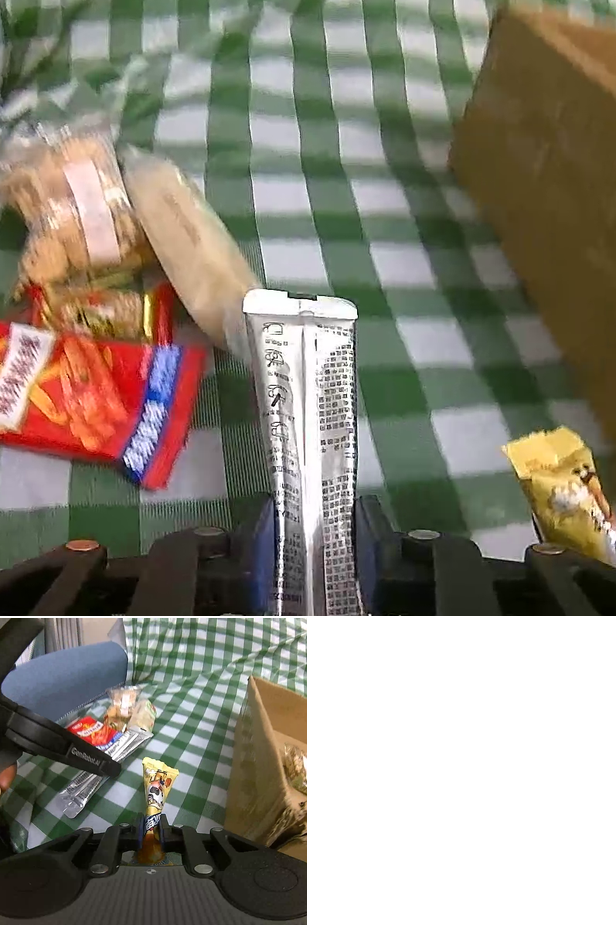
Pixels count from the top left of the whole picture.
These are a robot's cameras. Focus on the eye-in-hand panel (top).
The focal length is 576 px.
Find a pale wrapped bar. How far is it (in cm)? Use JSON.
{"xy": [195, 254], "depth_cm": 24.2}
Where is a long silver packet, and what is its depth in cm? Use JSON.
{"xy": [308, 409], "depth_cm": 16.4}
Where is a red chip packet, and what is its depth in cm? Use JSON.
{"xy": [56, 393], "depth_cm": 22.2}
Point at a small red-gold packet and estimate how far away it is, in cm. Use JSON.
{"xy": [102, 312], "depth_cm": 24.6}
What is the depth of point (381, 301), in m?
0.299
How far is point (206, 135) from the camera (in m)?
0.350
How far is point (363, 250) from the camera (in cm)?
32.3
